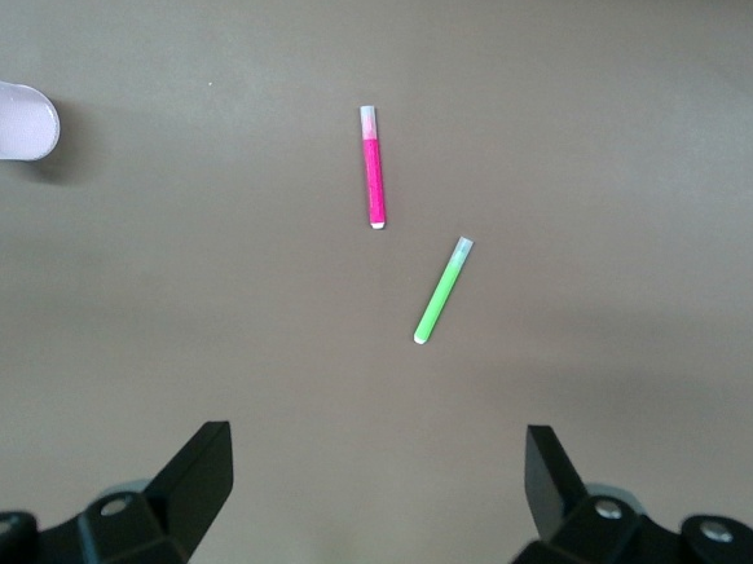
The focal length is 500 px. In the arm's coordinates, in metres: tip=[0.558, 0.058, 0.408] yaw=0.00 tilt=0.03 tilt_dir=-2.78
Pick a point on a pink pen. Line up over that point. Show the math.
Pink pen: pixel (366, 111)
Where the gripper would land: (415, 262)
Error right in the image: about -0.049 m
Error up in the image: about 0.165 m
Image right, in the arm's axes = (cos(yaw), sin(yaw)) = (cos(0.00), sin(0.00)) = (1.000, 0.000)
Image up, in the arm's axes = (-sin(yaw), cos(yaw)) = (0.000, 1.000)
Move = error right * image right + error up * image up = -0.049 * (1.000, 0.000) + 0.165 * (0.000, 1.000) = (-0.049, 0.165) m
Target = tip + move = (0.558, 0.058) + (-0.049, 0.165) = (0.509, 0.223) m
Distance to move = sqrt((-0.049)^2 + 0.165^2) = 0.172 m
Lined up before the move (within 0.02 m)? 0.172 >= 0.02, so no
